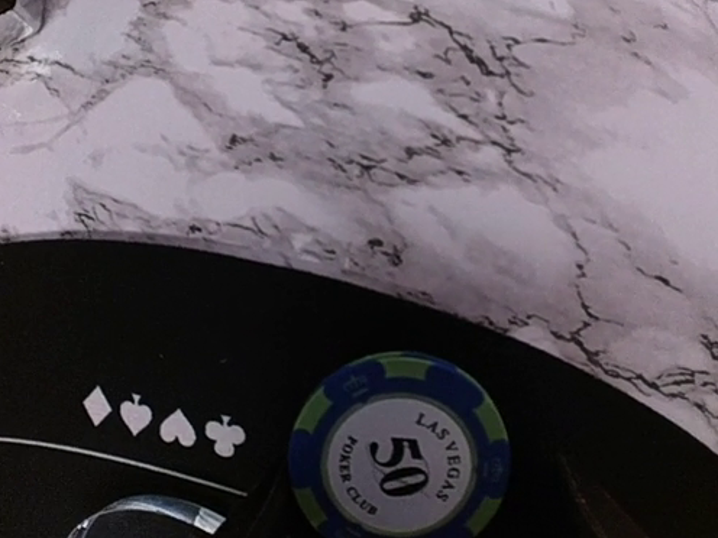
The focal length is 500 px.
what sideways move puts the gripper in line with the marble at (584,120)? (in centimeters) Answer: It's 4.0 centimeters right.
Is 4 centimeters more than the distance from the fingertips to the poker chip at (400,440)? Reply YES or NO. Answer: YES
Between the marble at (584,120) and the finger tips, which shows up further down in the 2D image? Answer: The finger tips are further down in the 2D image.
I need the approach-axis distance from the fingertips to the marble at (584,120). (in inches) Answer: 2.2 inches along the approach axis.
